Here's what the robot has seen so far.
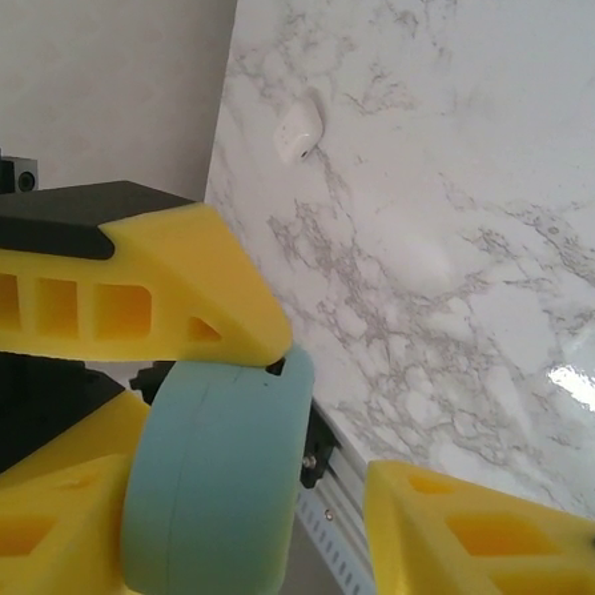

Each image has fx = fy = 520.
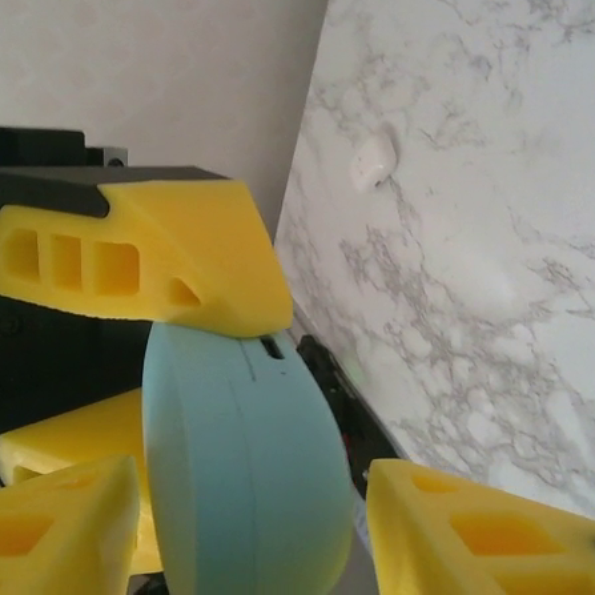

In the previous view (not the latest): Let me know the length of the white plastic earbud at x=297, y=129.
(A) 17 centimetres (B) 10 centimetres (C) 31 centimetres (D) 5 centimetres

D

